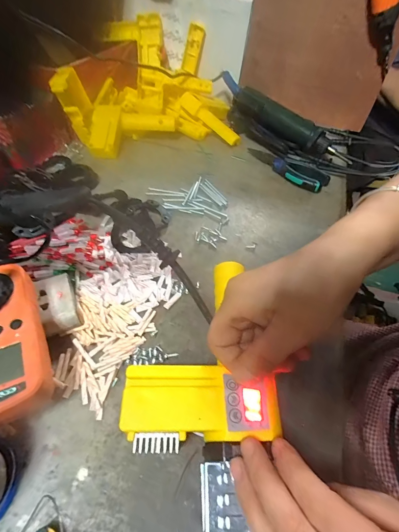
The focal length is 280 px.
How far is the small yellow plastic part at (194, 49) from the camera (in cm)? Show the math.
Edge pixels: (199, 23), (188, 73)
Actual size across the view ≈ 11.0 cm
Size in the image = √((199 - 188)² + (73 - 23)²) = 51 px
Distance = focal length · actual size / size in the image = 280 · 11.0 / 51 = 60.4 cm
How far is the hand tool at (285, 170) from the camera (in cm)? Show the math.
Edge pixels: (248, 151), (329, 183)
Actual size across the view ≈ 15.2 cm
Size in the image = √((329 - 248)² + (183 - 151)²) = 87 px
Distance = focal length · actual size / size in the image = 280 · 15.2 / 87 = 48.9 cm
